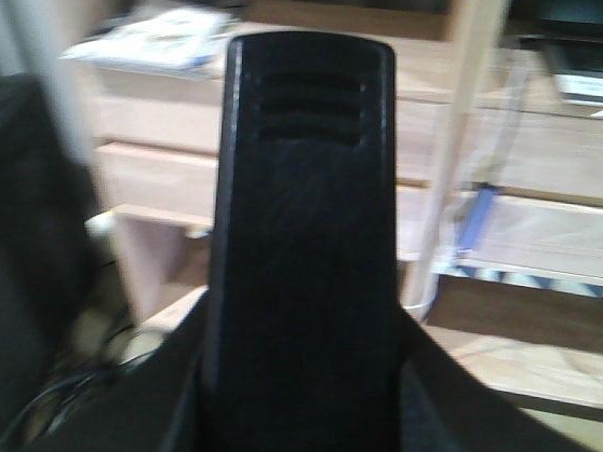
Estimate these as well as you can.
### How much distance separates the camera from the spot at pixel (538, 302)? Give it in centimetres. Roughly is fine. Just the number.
120

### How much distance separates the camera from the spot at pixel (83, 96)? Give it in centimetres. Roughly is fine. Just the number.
80

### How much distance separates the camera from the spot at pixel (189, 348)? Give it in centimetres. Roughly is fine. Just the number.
9

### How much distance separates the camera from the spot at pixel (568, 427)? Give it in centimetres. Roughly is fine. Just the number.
114

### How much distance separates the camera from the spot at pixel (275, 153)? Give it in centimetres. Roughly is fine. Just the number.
10

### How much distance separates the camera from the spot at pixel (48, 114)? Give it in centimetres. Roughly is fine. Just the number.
108

